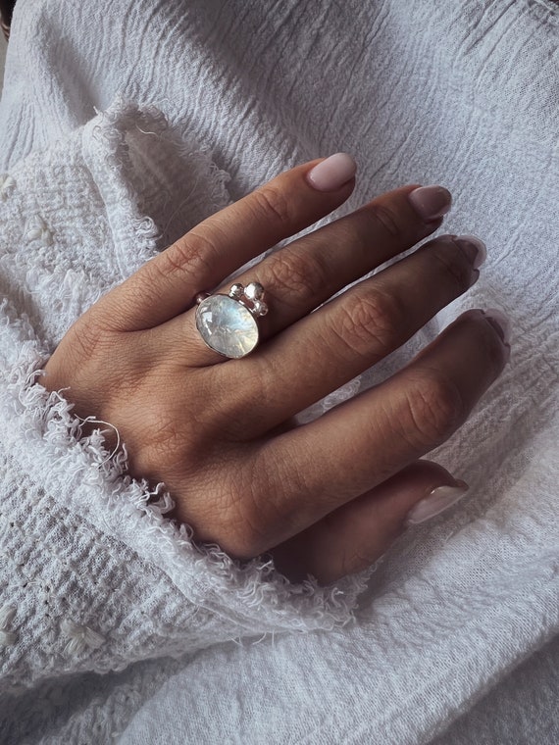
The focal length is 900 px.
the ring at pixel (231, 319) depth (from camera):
9.5 inches
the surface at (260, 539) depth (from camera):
9.8 inches
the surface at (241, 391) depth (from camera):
9.7 inches
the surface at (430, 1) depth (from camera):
11.1 inches
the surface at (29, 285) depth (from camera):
10.8 inches
